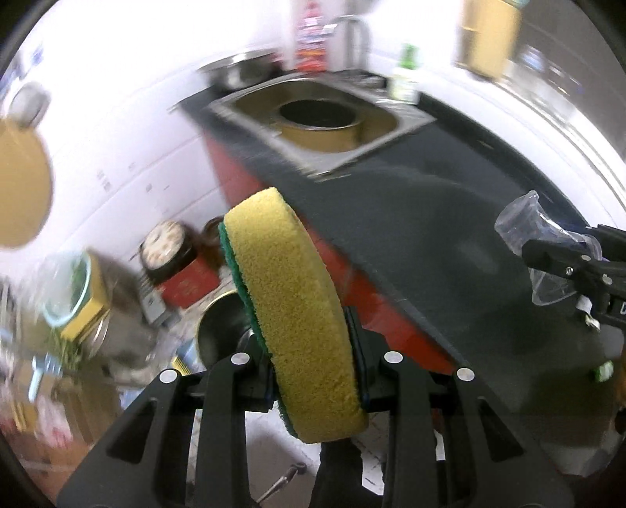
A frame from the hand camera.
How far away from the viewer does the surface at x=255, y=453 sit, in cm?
71.1 centimetres.
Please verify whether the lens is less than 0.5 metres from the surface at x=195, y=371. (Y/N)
N.
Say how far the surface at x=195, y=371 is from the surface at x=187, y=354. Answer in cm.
8.6 centimetres.
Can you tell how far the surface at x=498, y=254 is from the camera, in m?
0.299 metres.
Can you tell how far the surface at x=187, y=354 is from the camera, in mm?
894 millimetres.
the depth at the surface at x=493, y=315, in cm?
25.3 centimetres.
